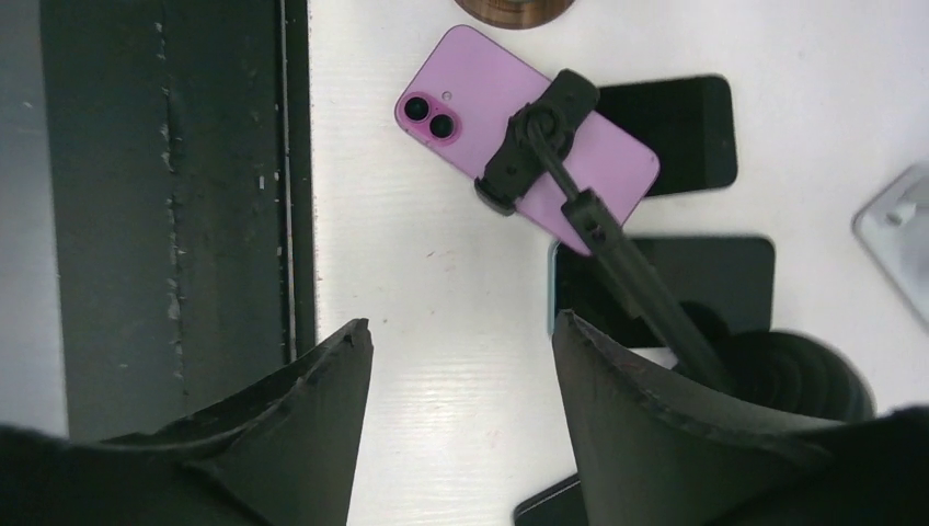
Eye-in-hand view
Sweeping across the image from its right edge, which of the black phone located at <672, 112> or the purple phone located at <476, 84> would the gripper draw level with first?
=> The black phone
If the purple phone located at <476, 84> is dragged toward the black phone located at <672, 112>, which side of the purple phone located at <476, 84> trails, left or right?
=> Left
